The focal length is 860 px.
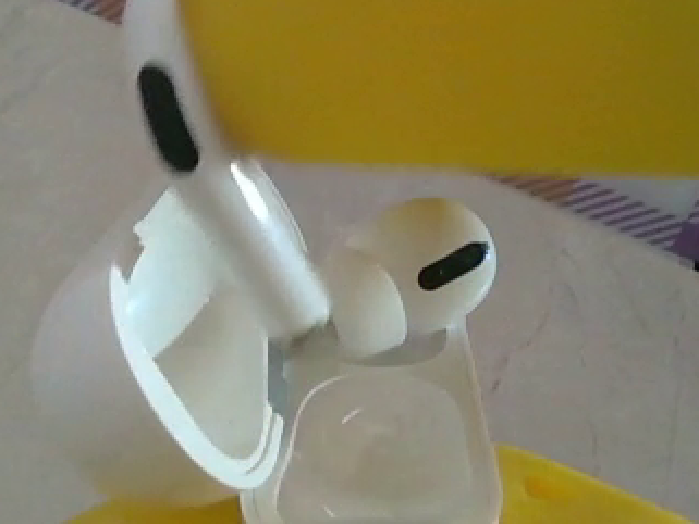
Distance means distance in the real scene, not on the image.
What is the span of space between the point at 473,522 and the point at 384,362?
2.3cm

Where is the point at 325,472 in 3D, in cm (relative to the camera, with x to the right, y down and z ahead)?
(-0.2, 1.7, 7.3)

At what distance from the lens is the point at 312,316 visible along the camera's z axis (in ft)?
0.22

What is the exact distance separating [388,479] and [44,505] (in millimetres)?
316

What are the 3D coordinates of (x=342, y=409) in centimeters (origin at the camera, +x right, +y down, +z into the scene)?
(-0.1, 1.3, 8.0)

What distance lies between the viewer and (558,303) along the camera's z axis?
518 millimetres

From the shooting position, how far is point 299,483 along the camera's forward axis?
0.07 metres

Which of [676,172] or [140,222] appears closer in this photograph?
[676,172]

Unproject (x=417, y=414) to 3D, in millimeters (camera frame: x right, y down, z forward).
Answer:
(6, 14, 80)

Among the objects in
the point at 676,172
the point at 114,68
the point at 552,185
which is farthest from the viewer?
the point at 552,185

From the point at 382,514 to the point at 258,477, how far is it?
10mm

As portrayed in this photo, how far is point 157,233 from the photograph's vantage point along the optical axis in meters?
0.07

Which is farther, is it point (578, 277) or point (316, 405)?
point (578, 277)

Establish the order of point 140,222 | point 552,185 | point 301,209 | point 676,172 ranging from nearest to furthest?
point 676,172
point 140,222
point 301,209
point 552,185

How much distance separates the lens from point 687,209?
0.64 meters

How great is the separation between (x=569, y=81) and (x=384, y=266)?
45 millimetres

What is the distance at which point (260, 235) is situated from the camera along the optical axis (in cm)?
6.3

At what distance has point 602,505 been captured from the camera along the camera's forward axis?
74 millimetres

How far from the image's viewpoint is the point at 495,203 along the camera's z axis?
23.04 inches

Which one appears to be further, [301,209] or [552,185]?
[552,185]

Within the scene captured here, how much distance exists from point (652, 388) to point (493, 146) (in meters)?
0.46

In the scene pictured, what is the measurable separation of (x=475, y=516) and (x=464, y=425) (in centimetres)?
1.1

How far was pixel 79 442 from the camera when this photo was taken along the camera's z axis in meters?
0.06
